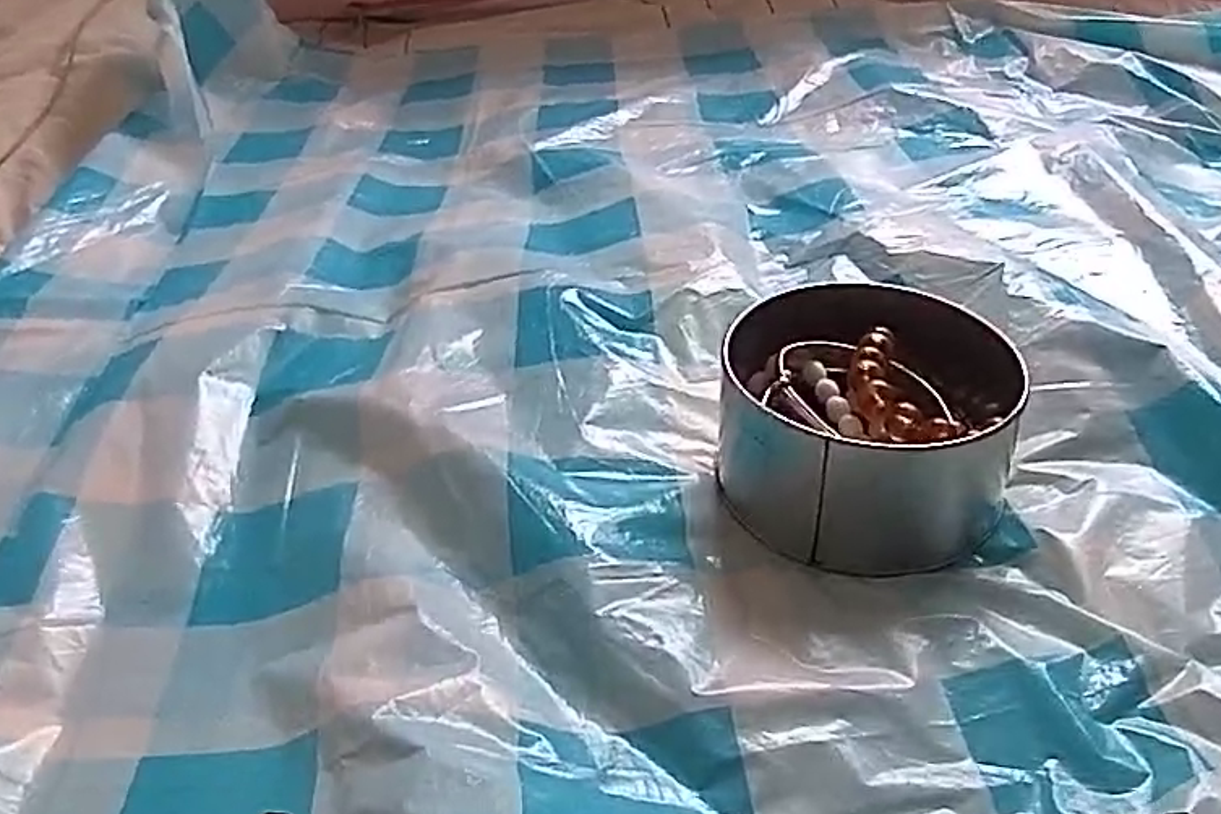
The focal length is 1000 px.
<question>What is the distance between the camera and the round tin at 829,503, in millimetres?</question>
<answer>292 millimetres.</answer>
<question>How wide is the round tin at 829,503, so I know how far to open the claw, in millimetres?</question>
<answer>89 millimetres.</answer>
